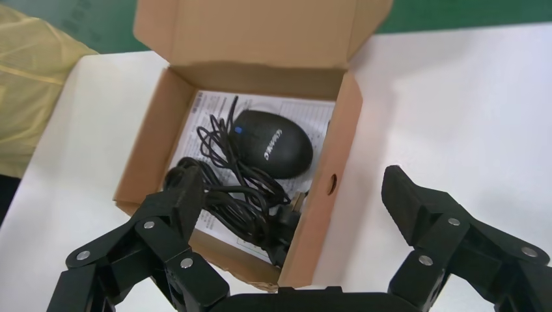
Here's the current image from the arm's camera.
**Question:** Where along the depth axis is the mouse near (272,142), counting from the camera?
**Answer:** I'd estimate 10.1 in.

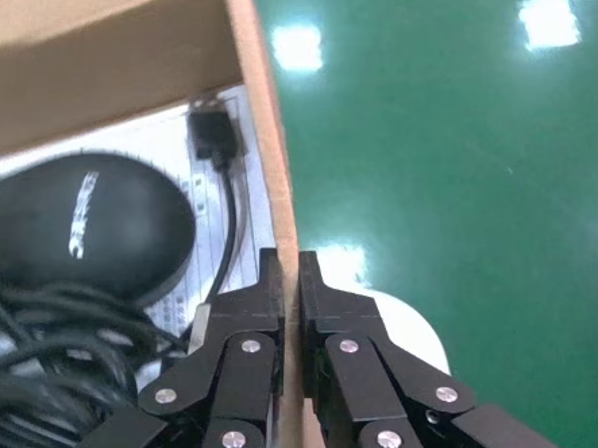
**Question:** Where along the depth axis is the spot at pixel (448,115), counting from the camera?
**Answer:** I'd estimate 47.7 in.

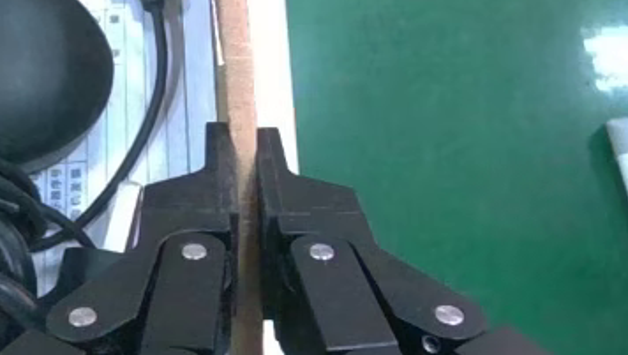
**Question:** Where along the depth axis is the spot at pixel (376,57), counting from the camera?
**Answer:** I'd estimate 38.6 in.

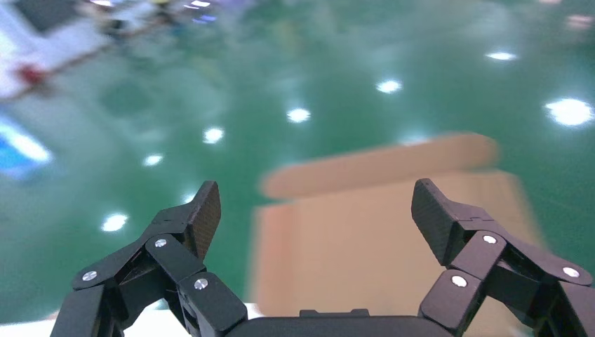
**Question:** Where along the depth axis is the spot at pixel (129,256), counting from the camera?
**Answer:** I'd estimate 3.8 in.

